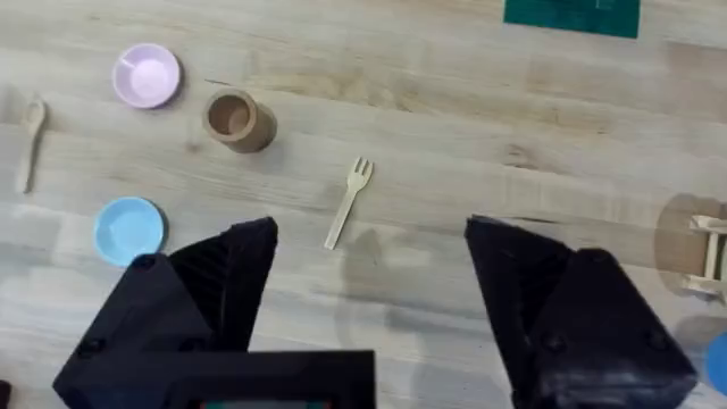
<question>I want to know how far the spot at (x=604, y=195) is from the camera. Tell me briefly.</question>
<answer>The spot at (x=604, y=195) sits about 47.9 centimetres away.</answer>
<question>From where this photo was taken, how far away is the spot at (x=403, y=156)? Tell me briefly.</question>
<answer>It's 48.6 centimetres away.</answer>
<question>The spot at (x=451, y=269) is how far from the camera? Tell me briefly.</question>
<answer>Roughly 47.1 centimetres.</answer>
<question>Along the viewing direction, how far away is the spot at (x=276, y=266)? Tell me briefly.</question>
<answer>Approximately 47.4 centimetres.</answer>
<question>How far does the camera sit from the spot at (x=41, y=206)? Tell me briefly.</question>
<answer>It's 48.5 centimetres away.</answer>
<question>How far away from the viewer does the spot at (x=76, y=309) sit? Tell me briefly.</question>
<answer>The camera is 47.3 centimetres from the spot at (x=76, y=309).</answer>
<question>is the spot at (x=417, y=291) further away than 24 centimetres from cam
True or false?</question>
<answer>true</answer>
